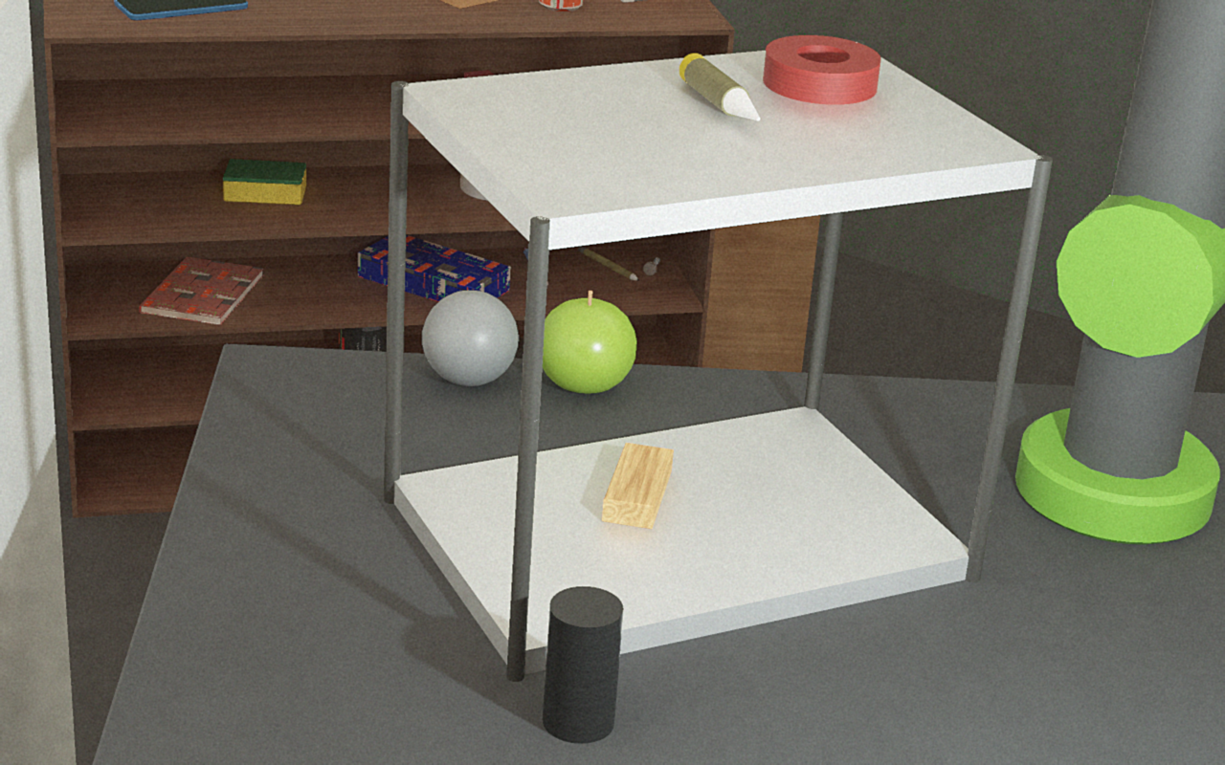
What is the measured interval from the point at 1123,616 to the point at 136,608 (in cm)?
177.9

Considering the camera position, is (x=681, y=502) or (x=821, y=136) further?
(x=681, y=502)

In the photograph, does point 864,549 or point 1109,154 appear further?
point 1109,154

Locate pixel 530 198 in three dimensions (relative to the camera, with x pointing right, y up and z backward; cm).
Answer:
(-4.2, 9.4, -109.5)

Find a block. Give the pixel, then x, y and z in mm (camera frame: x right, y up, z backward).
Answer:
(637,486), at (16, -64, -1329)

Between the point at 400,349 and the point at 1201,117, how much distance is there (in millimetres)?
497

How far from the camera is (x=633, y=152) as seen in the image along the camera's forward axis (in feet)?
3.81

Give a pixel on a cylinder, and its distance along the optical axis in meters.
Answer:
(582, 664), 1.125 meters

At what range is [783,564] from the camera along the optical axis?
129.1 centimetres

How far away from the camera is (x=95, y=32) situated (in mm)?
2697

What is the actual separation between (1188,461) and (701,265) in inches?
66.92

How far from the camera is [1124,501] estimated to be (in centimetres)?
135.4

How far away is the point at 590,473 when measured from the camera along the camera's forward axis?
137.2 cm

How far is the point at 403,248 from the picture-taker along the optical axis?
1275 millimetres

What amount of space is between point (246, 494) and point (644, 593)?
0.900 ft

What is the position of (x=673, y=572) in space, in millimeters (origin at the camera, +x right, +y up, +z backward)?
(36, -113, -1275)

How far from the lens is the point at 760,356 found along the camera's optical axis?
3.39m

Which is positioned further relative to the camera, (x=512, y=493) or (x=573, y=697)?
(x=512, y=493)

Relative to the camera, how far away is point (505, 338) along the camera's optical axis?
4.833ft
